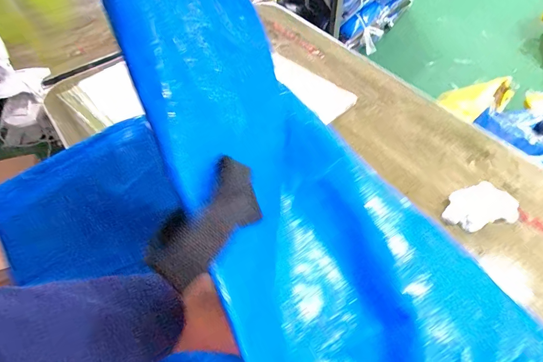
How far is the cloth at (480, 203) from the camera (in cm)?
50.2
